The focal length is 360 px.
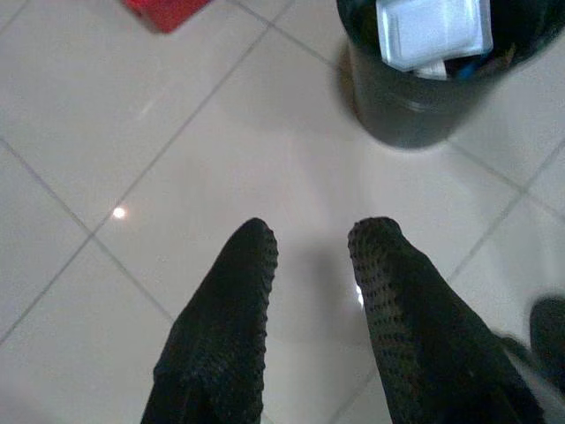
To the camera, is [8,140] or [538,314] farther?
[8,140]

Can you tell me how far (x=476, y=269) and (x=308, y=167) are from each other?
316 millimetres

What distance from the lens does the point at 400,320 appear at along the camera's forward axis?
0.067 metres

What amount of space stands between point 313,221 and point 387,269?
53.0cm

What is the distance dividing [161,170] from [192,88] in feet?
0.546

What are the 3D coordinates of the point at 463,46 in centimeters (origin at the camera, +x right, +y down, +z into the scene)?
(23.2, -21.2, 45.9)

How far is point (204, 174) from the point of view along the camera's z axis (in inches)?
25.24

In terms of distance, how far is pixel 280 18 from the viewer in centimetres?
67.4

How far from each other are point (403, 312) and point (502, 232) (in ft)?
1.943

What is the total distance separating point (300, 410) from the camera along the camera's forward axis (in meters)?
0.556

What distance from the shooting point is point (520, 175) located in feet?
1.878

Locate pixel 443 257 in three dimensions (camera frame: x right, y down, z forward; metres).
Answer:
(0.253, 0.075, 0.568)

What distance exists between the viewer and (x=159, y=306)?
610 millimetres

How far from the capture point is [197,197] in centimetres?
63.5

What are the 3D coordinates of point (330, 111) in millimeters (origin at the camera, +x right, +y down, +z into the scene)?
(81, -175, 633)

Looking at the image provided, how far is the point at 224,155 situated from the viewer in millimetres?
643

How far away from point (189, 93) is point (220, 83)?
2.42 inches

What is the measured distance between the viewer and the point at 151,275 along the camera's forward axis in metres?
0.621

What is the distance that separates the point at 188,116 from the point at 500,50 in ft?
1.660
